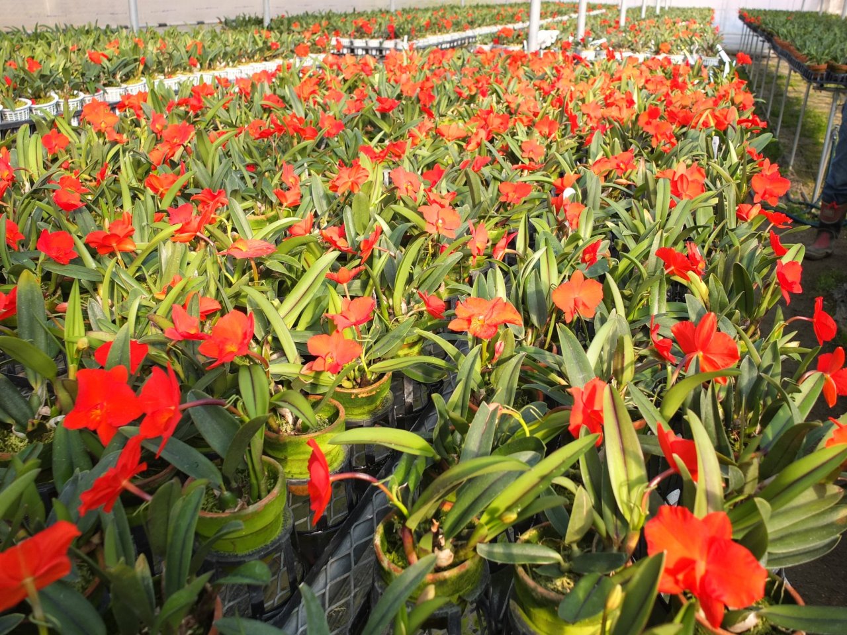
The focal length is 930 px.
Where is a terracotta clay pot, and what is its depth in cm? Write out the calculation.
Pixel: (439, 579)
Endpoints: (374, 550), (478, 586)
Size in pixels = sqrt((478 - 374)^2 + (586 - 550)^2) = 110 px
True size ≈ 10.1 cm
Distance = focal length * true size / size in pixels = 930 * 10.1 / 110 = 85.4 cm
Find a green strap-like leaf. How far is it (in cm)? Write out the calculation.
Pixel: (623, 456)
Endpoints: (610, 386), (632, 523)
Size in pixels = sqrt((632 - 610)^2 + (523 - 386)^2) = 139 px
True size ≈ 12.7 cm
Distance = focal length * true size / size in pixels = 930 * 12.7 / 139 = 85.0 cm
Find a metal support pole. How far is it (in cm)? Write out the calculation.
Pixel: (826, 147)
Endpoints: (815, 200), (838, 90)
Size in pixels = sqrt((838 - 815)^2 + (200 - 90)^2) = 112 px
True size ≈ 45.1 cm
Distance = focal length * true size / size in pixels = 930 * 45.1 / 112 = 374.5 cm
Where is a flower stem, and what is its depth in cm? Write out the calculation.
Pixel: (372, 483)
Endpoints: (333, 474), (408, 512)
Size in pixels = sqrt((408 - 333)^2 + (512 - 474)^2) = 84 px
True size ≈ 7.6 cm
Distance = focal length * true size / size in pixels = 930 * 7.6 / 84 = 84.1 cm
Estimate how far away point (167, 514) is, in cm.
81.8
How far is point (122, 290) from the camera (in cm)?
128.9
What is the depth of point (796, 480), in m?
0.81
